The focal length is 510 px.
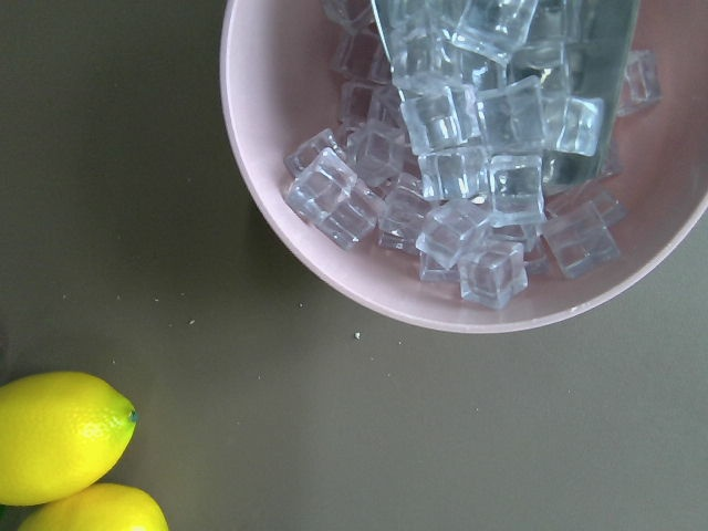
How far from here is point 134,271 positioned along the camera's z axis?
0.305 metres

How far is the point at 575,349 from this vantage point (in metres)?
0.304

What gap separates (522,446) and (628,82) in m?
0.209

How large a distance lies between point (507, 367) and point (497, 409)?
2.6 centimetres

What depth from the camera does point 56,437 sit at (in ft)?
0.837

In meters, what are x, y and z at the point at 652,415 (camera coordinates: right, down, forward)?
(0.178, 0.091, 0.306)

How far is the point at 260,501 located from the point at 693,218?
279mm

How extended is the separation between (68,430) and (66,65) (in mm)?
203

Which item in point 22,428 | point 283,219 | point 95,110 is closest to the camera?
point 283,219

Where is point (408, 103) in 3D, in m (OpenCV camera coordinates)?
(0.022, -0.065, 0.208)

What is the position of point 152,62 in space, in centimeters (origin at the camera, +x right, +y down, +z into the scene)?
(-11.7, -11.6, 29.3)

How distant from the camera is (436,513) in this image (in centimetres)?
31.5

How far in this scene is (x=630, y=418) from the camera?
1.005 feet

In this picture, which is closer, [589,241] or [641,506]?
[589,241]

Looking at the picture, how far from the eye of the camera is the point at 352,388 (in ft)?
1.014

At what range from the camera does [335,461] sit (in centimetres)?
31.4

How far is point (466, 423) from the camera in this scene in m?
0.309

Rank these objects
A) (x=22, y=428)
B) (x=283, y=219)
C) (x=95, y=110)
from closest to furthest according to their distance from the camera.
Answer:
(x=283, y=219) < (x=22, y=428) < (x=95, y=110)

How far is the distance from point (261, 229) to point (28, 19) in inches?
7.07

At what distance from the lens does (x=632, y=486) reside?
1.018 ft

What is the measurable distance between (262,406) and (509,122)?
215 mm

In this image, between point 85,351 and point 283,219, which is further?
point 85,351
